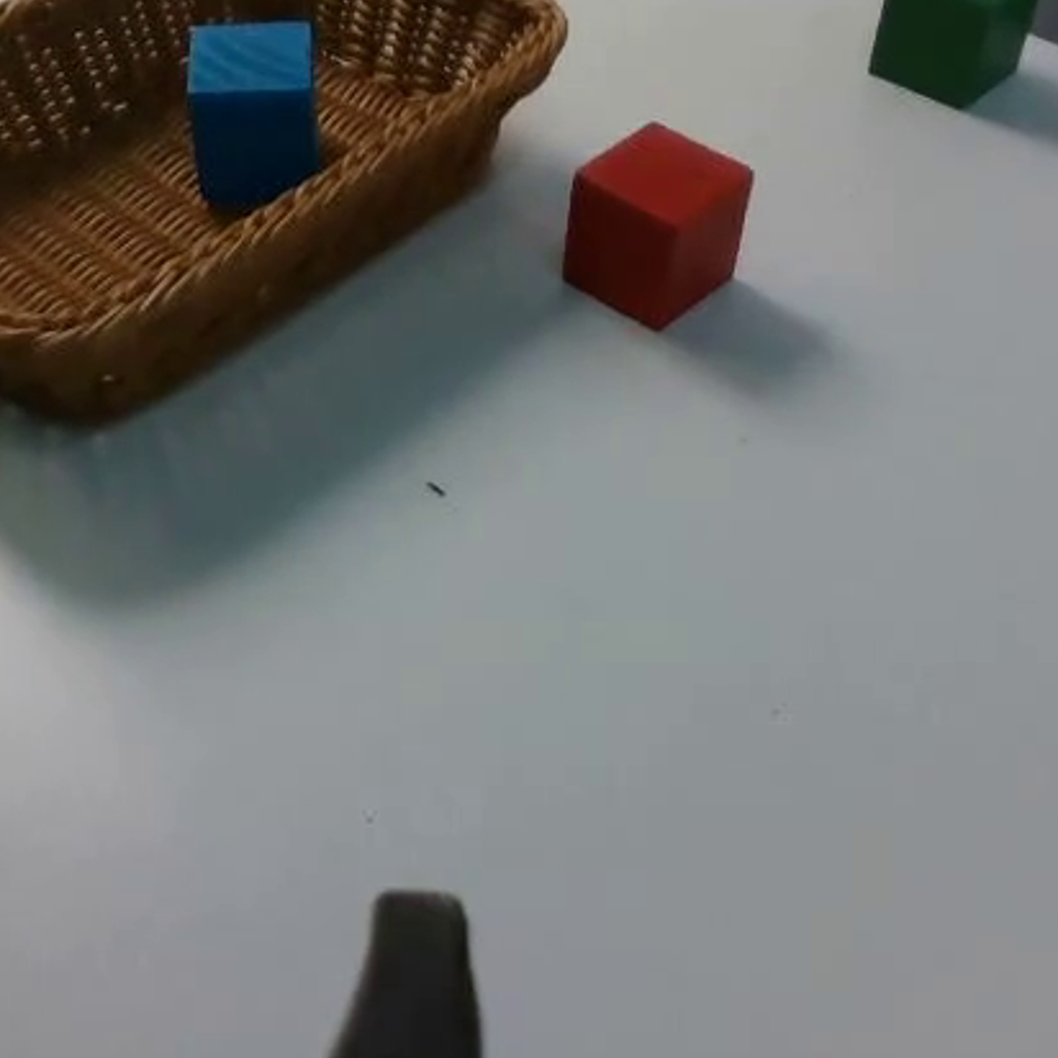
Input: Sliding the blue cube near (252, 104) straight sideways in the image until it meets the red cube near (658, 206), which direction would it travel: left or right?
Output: Right.
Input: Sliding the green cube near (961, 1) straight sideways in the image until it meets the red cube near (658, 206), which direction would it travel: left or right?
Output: Left.
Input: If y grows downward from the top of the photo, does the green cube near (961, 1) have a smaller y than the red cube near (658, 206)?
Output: Yes.
